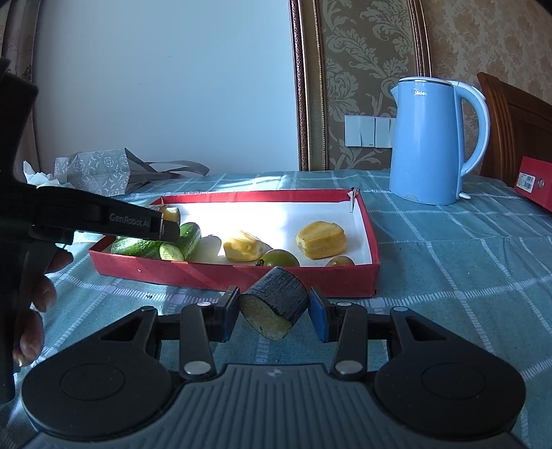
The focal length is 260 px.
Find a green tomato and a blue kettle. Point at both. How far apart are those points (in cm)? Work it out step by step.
Green tomato: pixel (276, 258), depth ≈ 22.2 cm
Blue kettle: pixel (428, 165), depth ≈ 39.0 cm
Offset in the image plane ≈ 30.4 cm
Depth offset = 39.0 − 22.2 = 16.8 cm
Total distance = √(offset in the image plane² + depth offset²) = √(30.4² + 16.8²) = 34.7 cm
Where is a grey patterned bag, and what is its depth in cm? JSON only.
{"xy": [110, 172], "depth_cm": 55.0}
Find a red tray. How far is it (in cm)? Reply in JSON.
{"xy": [355, 281], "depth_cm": 20.1}
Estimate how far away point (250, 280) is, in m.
0.215
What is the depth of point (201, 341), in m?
0.069
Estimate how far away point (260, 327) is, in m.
0.126
